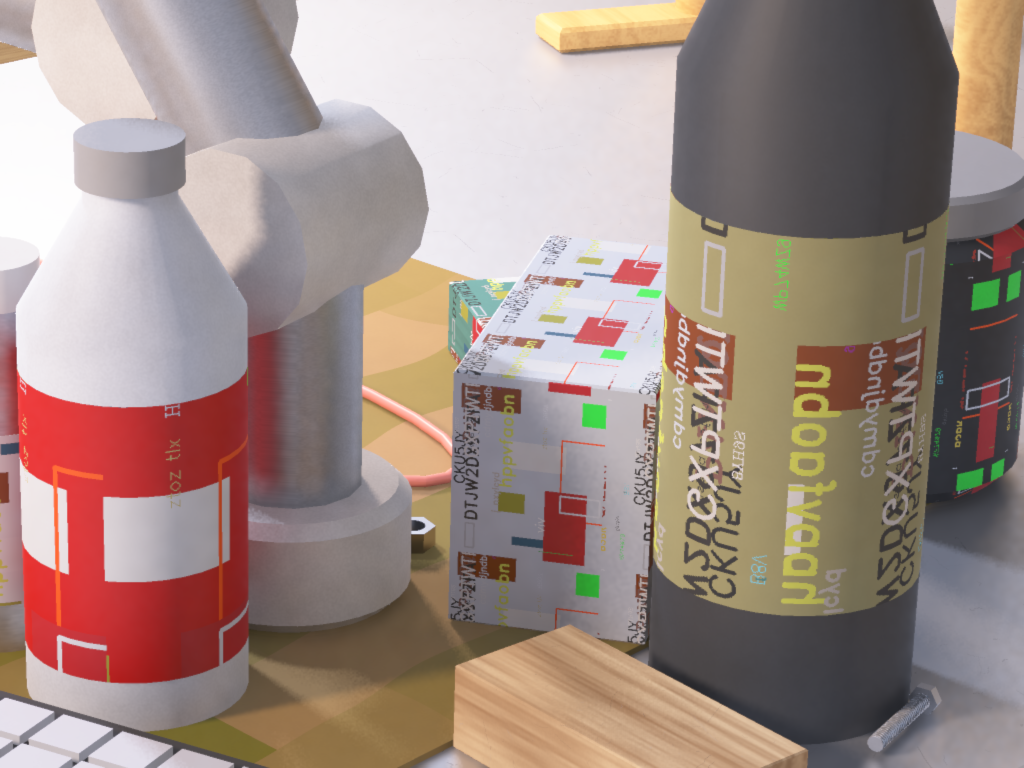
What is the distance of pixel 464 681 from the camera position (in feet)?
3.01

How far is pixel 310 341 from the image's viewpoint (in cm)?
96.8

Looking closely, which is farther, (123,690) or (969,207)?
(969,207)

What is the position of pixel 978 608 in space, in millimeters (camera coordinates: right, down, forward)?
(142, 68, 1022)

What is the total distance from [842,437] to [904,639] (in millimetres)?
75

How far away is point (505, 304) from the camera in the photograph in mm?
1020

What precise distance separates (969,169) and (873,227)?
0.664 ft

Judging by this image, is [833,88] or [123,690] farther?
[123,690]

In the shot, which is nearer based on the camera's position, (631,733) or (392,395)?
(631,733)

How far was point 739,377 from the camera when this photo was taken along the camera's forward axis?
2.955ft

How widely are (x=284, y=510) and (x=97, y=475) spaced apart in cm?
9.6

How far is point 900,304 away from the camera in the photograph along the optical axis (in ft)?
2.94

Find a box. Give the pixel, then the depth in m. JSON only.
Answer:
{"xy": [561, 446], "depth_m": 0.970}

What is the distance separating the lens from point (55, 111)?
4.790ft

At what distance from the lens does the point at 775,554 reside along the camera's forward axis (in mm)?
915

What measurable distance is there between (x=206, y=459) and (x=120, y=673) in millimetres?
66

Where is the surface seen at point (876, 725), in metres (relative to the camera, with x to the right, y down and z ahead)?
(0.103, 0.096, 0.945)

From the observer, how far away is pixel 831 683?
0.93 m
